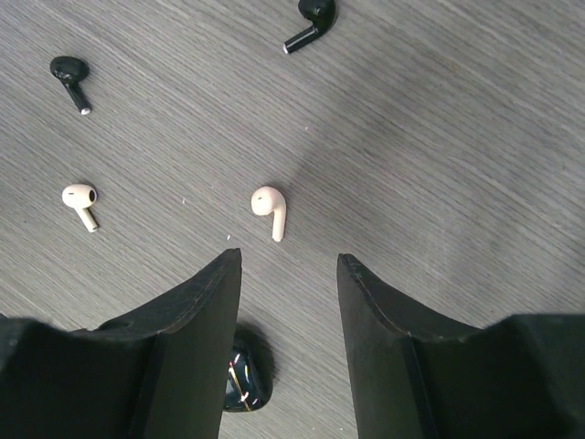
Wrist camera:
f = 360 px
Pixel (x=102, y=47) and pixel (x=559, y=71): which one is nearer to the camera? pixel (x=559, y=71)
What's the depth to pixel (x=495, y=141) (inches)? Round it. 7 inches
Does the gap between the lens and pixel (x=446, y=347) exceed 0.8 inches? yes
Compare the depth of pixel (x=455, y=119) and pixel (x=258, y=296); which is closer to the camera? pixel (x=455, y=119)
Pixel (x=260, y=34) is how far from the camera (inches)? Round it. 7 inches
